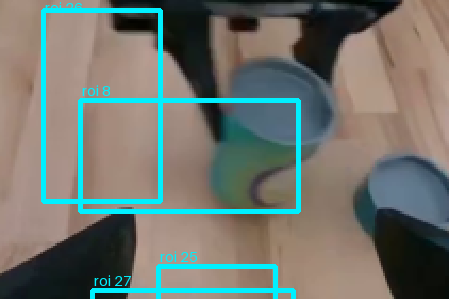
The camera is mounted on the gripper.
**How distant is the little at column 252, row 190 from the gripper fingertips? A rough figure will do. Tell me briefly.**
Around 16 cm, I'd say.

